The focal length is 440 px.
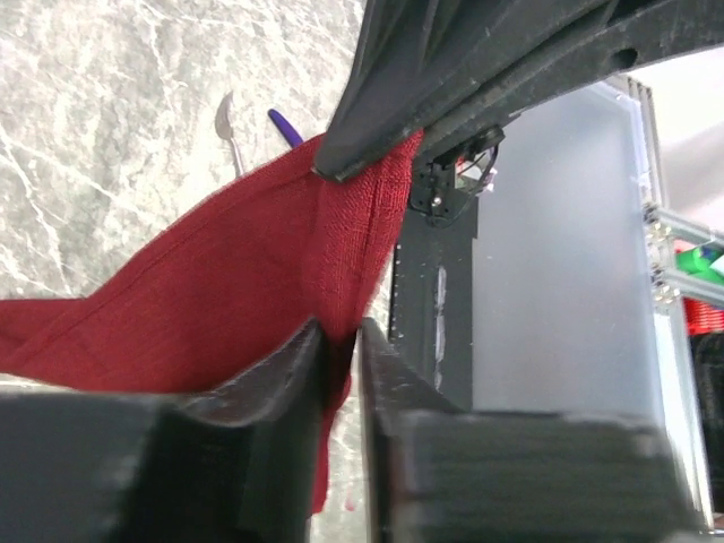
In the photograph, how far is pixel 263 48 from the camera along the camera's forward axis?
0.551m

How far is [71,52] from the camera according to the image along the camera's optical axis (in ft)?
1.489

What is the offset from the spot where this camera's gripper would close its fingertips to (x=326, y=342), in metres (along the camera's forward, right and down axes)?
(-0.015, -0.004, 0.003)

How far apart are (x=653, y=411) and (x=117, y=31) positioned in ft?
2.922

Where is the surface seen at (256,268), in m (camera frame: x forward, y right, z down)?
(0.160, -0.038, -0.002)

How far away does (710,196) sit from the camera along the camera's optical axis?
38.81 inches

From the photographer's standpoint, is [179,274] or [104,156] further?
[104,156]

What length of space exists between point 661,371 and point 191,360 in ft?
2.557

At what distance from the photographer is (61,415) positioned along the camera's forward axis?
33 mm

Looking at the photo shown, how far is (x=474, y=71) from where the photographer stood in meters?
0.105

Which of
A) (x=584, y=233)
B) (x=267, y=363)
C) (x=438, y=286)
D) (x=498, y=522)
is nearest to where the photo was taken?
(x=498, y=522)

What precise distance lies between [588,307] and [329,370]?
2.135 ft

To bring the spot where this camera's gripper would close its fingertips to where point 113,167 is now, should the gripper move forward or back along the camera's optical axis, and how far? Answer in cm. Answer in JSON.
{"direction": "forward", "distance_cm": 29.5}

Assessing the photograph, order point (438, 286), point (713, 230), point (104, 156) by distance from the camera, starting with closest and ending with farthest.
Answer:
point (104, 156), point (438, 286), point (713, 230)

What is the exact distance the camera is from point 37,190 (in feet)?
1.349

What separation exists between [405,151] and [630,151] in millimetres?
892

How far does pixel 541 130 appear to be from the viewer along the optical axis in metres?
0.733

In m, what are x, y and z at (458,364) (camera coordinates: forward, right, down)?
(0.552, 0.123, 0.113)

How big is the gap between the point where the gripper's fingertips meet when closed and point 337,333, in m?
0.016

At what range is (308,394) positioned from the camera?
0.334ft

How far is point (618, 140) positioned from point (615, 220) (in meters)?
0.173

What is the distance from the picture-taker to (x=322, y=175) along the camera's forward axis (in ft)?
0.412

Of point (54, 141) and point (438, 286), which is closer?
point (54, 141)

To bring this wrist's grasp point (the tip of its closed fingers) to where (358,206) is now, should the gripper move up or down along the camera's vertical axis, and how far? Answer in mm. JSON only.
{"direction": "up", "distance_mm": 37}

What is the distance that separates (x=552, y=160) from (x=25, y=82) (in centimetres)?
71.0

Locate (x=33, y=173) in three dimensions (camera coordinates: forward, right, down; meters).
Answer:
(0.413, -0.309, -0.095)

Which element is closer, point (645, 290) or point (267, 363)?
point (267, 363)
